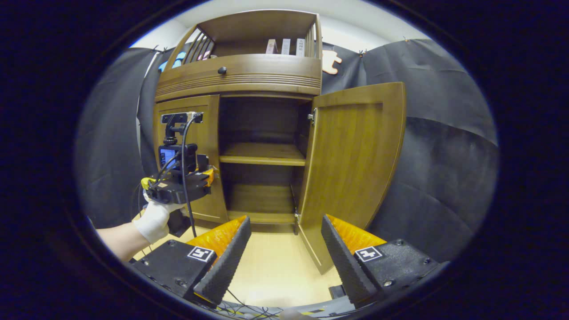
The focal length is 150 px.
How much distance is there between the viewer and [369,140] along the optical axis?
184mm

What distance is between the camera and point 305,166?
0.433m

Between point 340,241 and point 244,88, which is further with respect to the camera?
point 244,88

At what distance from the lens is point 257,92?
33.5cm

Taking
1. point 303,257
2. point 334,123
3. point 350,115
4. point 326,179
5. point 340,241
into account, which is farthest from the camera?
point 303,257

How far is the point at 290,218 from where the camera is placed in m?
0.547

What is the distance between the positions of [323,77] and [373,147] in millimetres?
927

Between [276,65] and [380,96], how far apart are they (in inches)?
12.06

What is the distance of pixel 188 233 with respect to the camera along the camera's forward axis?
454mm

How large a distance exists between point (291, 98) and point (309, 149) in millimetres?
177

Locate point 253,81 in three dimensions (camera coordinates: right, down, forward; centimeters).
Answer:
(-8.7, -25.3, 31.8)

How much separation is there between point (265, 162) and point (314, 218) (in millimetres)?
234

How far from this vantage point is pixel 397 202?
65.6 cm

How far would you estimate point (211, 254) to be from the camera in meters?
0.063

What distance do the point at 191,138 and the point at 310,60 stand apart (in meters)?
0.452

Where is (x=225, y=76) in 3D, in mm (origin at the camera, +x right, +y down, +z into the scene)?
(-169, -278, 301)

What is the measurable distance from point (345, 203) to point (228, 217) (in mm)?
459

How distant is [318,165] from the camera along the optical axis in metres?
0.356

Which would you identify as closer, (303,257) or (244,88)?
(244,88)

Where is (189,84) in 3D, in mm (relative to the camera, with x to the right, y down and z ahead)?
(-291, -271, 288)

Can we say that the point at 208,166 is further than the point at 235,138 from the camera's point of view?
No

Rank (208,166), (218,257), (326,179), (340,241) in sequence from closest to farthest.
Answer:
(218,257)
(340,241)
(326,179)
(208,166)

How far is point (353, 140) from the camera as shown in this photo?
22.0 cm
